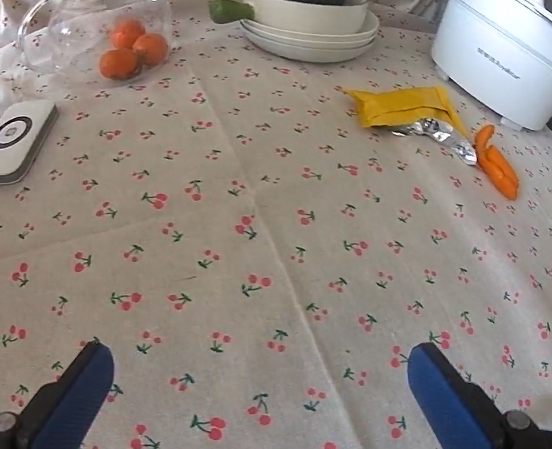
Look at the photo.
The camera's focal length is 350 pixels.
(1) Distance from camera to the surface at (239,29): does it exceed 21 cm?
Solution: Yes.
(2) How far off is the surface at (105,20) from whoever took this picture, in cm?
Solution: About 28.5 cm.
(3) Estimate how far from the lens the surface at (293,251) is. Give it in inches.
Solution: About 9.0 in.
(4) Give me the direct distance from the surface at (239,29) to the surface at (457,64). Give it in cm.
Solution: About 29.4 cm.
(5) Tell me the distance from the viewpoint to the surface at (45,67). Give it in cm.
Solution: About 31.4 cm.
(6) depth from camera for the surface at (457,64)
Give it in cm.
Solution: About 40.0 cm.
